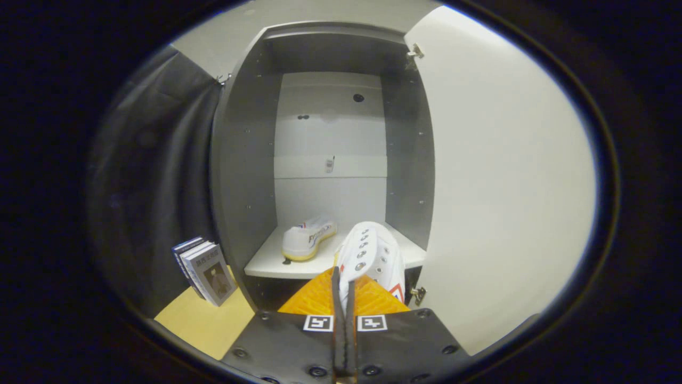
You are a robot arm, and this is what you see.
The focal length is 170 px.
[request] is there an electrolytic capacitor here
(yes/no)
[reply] No.
[request] Where in the image can you see the shoe cabinet? It may not be in the frame, in which case answer 'missing'.
[reply] x=242, y=159
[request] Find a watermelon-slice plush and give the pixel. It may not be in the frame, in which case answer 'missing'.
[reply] missing
[request] Can you tell me which is farther away, point x=391, y=104 or point x=240, y=120?
[reply] Point x=391, y=104.
[request] what is distance of point x=322, y=182 to the camera
Spell it out.
[reply] Fifty centimetres.
[request] Locate a white shelf with one point. It may not be in the frame, in which case answer 'missing'.
[reply] x=277, y=263
